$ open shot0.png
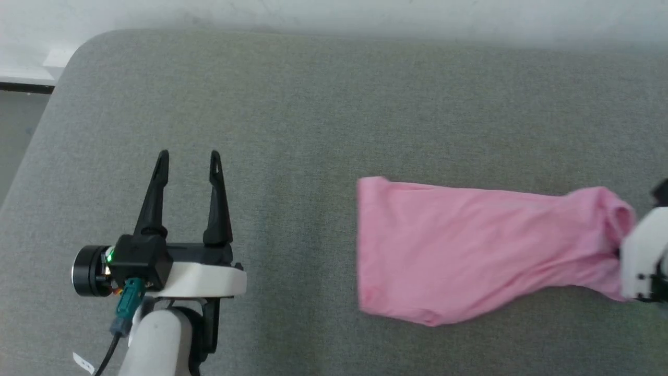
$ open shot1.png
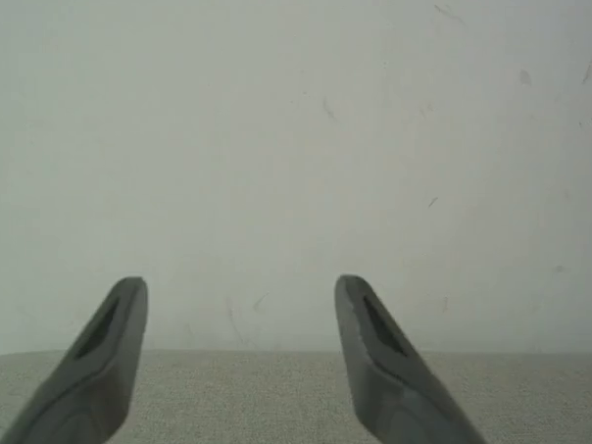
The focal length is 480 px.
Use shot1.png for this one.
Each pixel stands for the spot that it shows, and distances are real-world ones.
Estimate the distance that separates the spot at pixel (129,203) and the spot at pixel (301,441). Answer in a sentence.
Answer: The estimated distance from the spot at pixel (301,441) to the spot at pixel (129,203) is 34.9 centimetres.
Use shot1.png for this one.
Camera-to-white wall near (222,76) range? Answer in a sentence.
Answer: The z-distance from the camera to the white wall near (222,76) is 51.7 centimetres.
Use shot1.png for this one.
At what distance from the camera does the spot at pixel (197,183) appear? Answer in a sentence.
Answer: The distance from the camera to the spot at pixel (197,183) comes out to 55.5 centimetres.
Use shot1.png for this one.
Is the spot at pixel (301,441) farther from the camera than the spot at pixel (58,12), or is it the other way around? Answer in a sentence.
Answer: Comparing how far the spot at pixel (301,441) and the spot at pixel (58,12) are from the camera, the farther is the spot at pixel (58,12).
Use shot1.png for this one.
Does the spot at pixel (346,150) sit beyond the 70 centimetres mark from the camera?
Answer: no
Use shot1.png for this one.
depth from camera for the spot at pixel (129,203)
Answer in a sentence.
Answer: The spot at pixel (129,203) appears at a camera distance of 56.4 centimetres.
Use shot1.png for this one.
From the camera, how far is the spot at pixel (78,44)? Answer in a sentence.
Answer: Relative to the camera, the spot at pixel (78,44) sits at a depth of 50.8 centimetres.
